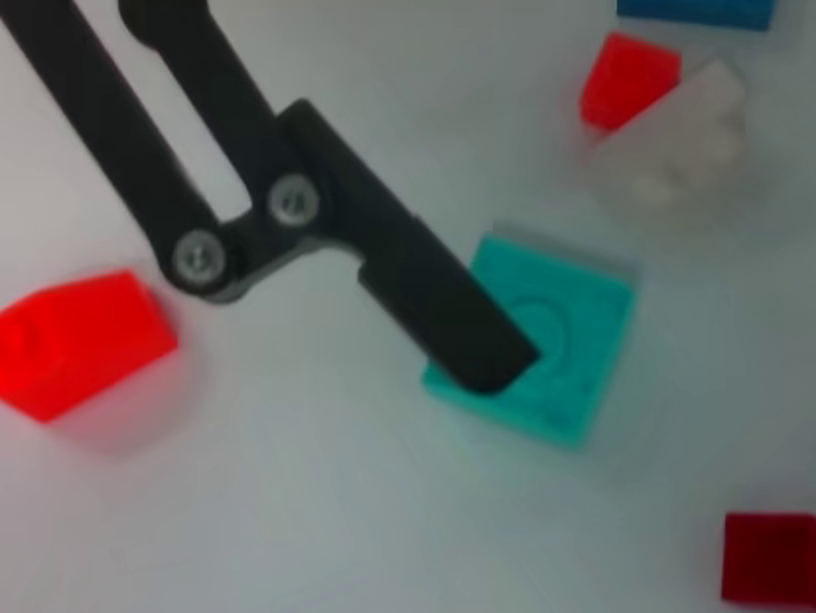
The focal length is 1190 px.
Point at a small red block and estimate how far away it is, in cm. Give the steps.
Location: (69, 340)
Edges: (43, 290), (98, 390)
Size in pixels = sqrt((98 - 43)**2 + (390 - 290)**2) = 114 px
True size ~ 2.2 cm
Distance = focal length * true size / size in pixels = 1190 * 2.2 / 114 = 23.0 cm
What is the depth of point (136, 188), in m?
0.144
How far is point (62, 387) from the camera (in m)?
0.231
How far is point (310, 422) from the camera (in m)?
0.233
